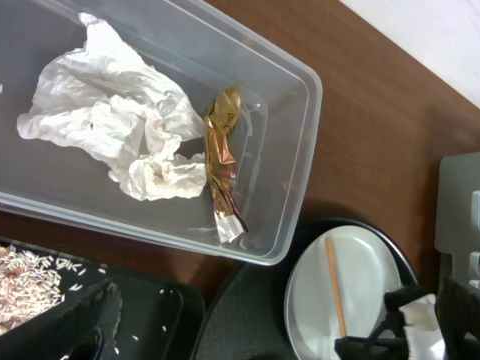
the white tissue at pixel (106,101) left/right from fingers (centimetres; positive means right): -14.2
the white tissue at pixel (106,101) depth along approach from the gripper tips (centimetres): 19.3
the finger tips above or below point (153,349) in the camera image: above
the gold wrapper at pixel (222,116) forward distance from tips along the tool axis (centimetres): 25.3
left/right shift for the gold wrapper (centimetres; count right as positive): -6.0
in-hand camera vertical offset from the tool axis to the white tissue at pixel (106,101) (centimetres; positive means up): 1.5
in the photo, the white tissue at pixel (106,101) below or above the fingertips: above
